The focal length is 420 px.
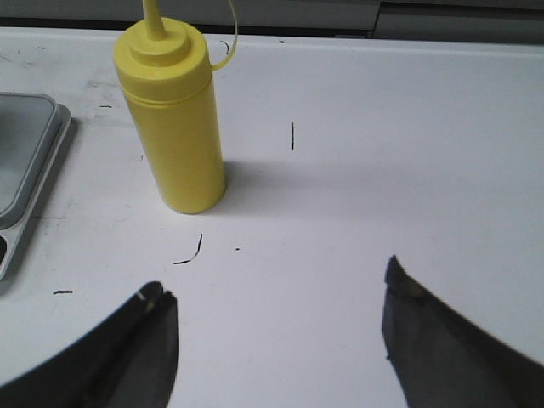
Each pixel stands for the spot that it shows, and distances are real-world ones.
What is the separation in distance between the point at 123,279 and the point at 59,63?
296 mm

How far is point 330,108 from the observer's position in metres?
0.474

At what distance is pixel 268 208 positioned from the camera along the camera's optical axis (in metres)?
0.400

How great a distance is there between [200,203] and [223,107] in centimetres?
13.8

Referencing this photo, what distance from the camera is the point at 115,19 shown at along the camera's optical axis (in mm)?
534

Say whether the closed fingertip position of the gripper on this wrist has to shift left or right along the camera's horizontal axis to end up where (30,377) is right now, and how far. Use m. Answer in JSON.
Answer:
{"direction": "left", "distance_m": 0.043}

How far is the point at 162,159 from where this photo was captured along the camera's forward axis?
32.4cm

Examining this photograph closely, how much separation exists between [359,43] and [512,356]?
0.513m

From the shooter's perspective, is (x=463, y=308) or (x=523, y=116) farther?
(x=523, y=116)

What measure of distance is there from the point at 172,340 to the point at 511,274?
13.76 inches

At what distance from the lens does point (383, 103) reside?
1.572 feet

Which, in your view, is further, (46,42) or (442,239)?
(46,42)

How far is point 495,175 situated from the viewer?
1.398 feet

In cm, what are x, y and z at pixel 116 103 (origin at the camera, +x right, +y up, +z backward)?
(-17.2, 10.2, -47.1)

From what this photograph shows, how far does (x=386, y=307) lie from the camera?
0.111 metres

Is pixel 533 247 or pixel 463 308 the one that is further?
pixel 533 247

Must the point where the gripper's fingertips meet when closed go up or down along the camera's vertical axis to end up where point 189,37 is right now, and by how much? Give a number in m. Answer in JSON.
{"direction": "up", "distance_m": 0.133}

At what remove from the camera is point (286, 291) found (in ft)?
1.169

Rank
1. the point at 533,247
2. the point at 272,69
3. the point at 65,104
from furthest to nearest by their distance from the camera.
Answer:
1. the point at 272,69
2. the point at 65,104
3. the point at 533,247

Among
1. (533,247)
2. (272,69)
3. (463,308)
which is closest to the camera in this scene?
(463,308)

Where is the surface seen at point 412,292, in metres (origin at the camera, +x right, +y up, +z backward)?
(0.033, -0.023, -0.098)

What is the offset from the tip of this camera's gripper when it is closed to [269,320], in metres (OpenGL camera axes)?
(-0.003, -0.071, -0.226)

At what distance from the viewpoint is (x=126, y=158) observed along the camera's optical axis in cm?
42.9

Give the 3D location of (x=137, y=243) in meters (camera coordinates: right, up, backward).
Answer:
(-0.119, -0.044, -0.378)

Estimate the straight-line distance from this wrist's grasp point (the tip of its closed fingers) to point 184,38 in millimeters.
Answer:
205

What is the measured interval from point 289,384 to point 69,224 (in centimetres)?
23.9

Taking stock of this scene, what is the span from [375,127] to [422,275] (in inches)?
6.80
